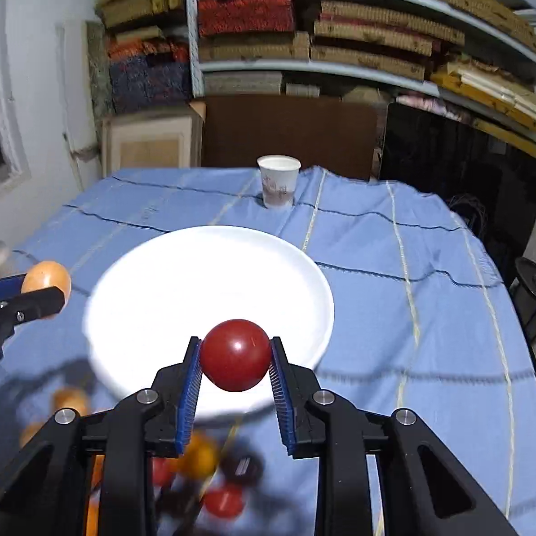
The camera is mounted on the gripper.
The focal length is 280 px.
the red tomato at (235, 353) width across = 30 mm
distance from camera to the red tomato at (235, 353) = 105 mm
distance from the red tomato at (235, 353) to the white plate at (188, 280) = 241 mm
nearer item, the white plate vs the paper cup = the white plate
